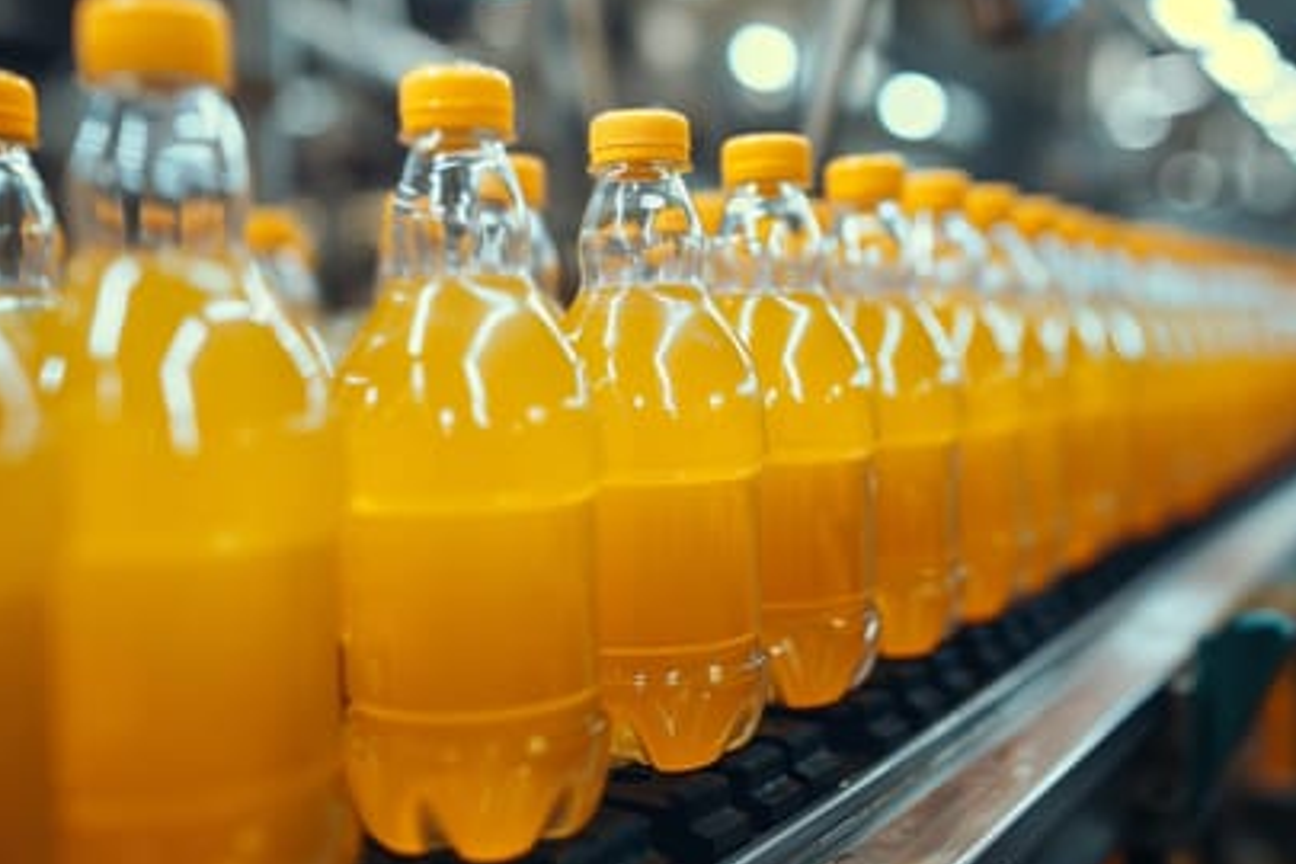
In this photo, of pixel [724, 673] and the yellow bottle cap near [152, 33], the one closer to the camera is the yellow bottle cap near [152, 33].
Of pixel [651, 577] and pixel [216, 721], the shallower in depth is pixel [216, 721].
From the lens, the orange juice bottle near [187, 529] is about 39.9 cm away.
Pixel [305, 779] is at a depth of 42.5 cm.
